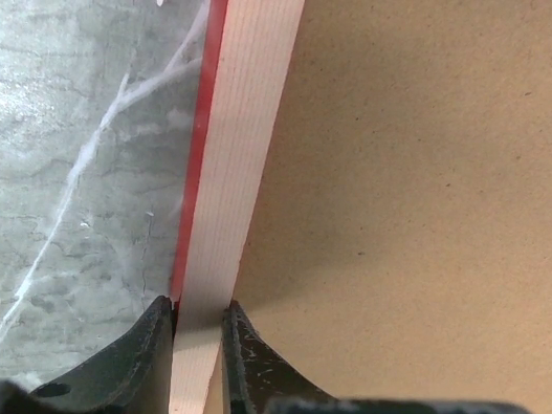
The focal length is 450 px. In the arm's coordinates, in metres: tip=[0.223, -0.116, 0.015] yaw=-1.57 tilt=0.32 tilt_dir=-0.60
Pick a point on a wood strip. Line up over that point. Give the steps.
Wood strip: pixel (259, 21)
Spot straight below the gripper: (201, 307)
Offset right in the image: about 0.015 m
Offset up in the image: about 0.085 m
Image right, in the arm's axes = (cos(yaw), sin(yaw)) = (cos(-1.57), sin(-1.57)) = (0.001, -1.000)
Image up, in the arm's axes = (-sin(yaw), cos(yaw)) = (1.000, 0.001)
Move = offset right * image right + offset up * image up = 0.015 * (0.001, -1.000) + 0.085 * (1.000, 0.001) = (0.085, -0.015) m
New position = tip + move = (0.223, -0.116) + (0.085, -0.015) = (0.308, -0.131) m
Distance to move = sqrt(0.085^2 + (-0.015)^2) = 0.086 m
Lined up to begin with (within 0.02 m)? 0.086 >= 0.02, so no
